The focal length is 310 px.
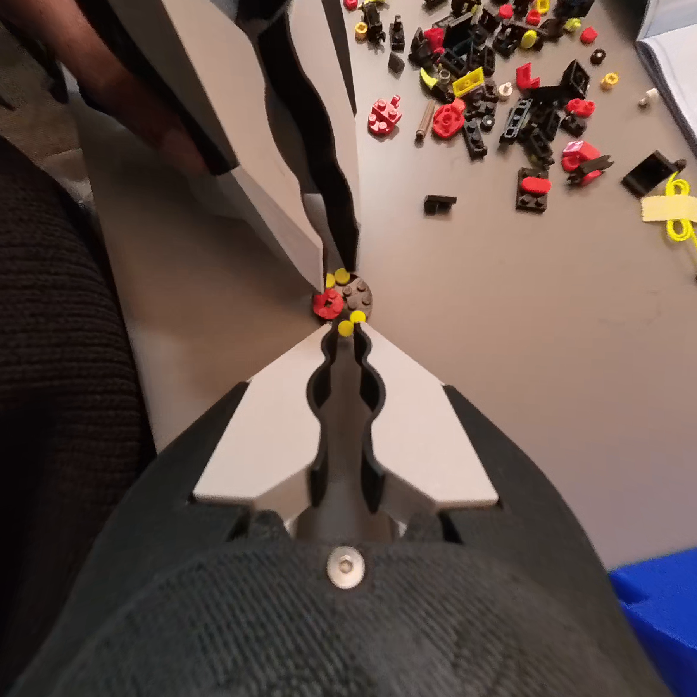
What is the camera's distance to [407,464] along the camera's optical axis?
7.0cm

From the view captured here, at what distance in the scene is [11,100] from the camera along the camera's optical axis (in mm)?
981

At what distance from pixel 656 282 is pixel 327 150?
0.620ft

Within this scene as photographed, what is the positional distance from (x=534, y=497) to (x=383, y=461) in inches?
1.24

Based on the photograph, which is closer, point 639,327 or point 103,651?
point 103,651

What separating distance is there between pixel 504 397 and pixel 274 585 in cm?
14.6

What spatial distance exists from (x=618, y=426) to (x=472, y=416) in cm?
13.1

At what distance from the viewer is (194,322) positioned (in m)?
0.17

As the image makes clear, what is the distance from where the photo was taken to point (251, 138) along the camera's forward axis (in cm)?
10.4

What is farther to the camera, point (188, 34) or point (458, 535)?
point (188, 34)

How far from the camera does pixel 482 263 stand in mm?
174

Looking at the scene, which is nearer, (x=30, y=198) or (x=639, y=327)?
(x=30, y=198)

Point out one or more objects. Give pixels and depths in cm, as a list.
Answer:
- blue box [676,624]: 10.7 cm
- round black studded plate [356,297]: 16.3 cm

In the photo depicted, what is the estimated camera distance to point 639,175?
0.18 metres

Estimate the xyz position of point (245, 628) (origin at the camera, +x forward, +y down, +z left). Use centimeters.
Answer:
(4.3, 3.9, 1.4)

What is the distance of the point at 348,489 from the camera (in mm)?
152

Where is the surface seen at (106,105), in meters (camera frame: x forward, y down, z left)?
(0.111, -0.086, 0.085)

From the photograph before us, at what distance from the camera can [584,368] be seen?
0.16 metres
